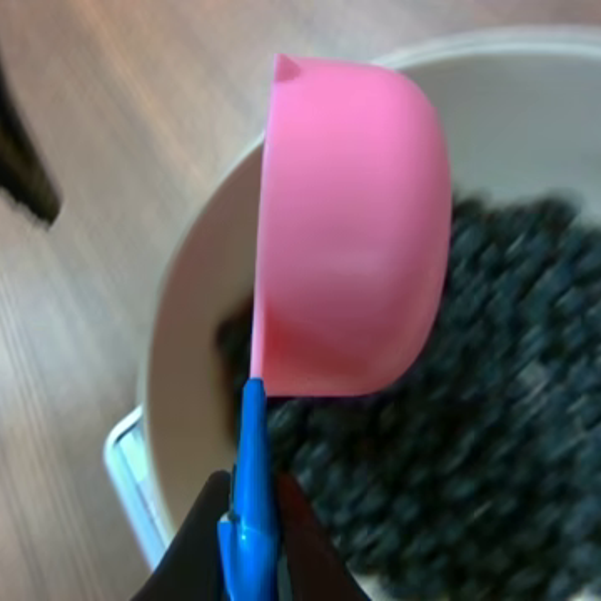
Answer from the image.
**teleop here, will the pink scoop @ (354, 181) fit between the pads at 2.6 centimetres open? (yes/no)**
No.

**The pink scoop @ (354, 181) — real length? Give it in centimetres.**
6.9 centimetres or so.

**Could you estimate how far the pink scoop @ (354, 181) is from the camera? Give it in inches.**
4.0 inches.

